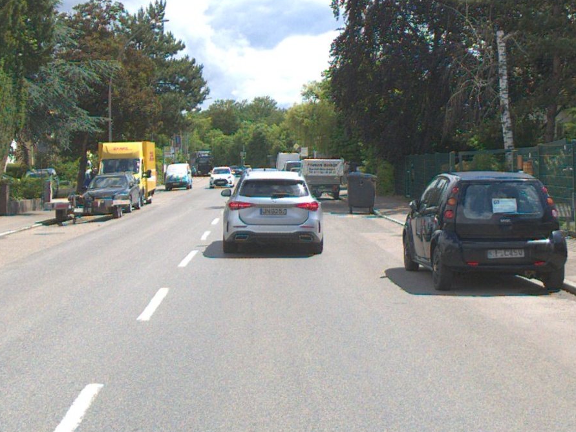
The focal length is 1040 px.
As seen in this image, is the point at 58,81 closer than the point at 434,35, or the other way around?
the point at 58,81

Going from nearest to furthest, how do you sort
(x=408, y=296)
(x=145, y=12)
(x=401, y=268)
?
(x=408, y=296) → (x=401, y=268) → (x=145, y=12)

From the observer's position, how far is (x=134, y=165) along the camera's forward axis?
46163 millimetres

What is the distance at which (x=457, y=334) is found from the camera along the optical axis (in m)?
9.79

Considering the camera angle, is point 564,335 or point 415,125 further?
point 415,125

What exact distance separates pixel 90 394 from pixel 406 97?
3646 centimetres

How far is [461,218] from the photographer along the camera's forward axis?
1311 centimetres

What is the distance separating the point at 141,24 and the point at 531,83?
3634cm

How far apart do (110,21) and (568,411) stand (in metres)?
63.3

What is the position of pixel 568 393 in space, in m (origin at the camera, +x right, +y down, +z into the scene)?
(1.91, 1.15, 7.16)

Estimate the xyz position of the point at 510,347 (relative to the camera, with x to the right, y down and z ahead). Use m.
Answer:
(1.92, 1.08, 9.05)

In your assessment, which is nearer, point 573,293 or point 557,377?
point 557,377

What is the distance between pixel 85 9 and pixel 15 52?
116 ft

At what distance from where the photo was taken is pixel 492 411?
671cm

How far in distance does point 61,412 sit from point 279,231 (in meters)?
11.1

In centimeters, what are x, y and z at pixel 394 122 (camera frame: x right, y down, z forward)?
(427, -358, 4195)

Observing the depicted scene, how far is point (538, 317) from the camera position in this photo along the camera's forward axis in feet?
35.8

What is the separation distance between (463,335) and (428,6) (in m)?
31.4

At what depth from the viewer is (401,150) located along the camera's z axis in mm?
41976

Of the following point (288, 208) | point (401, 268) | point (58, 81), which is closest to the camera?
point (401, 268)

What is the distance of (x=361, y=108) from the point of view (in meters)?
43.8

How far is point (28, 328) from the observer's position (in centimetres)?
1006

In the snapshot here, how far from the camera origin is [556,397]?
713cm
